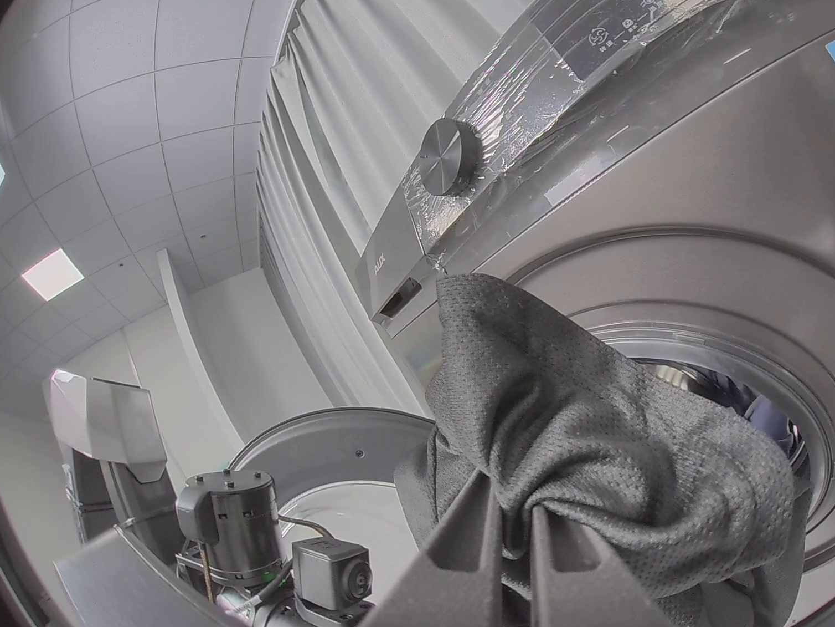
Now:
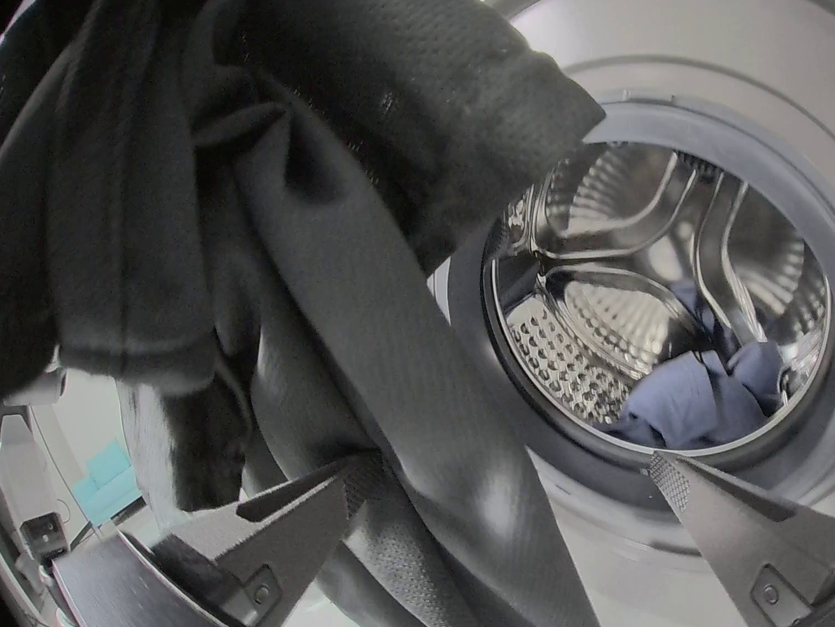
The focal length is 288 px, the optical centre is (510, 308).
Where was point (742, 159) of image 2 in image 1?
[745, 372]
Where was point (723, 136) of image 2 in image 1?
[735, 359]
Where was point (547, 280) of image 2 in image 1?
hidden
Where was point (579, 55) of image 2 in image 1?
[637, 294]
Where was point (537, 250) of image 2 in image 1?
hidden
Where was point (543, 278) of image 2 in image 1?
hidden
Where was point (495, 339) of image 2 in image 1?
hidden
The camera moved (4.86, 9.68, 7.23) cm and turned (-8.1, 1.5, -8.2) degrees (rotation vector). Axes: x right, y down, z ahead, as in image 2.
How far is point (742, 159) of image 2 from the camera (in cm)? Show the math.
Match in image 1: (745, 372)
Lens distortion: too large to triangulate
Estimated depth ≈ 8.4 cm
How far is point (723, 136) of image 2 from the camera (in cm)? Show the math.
Match in image 1: (735, 359)
Lens distortion: too large to triangulate
Estimated depth ≈ 8.6 cm
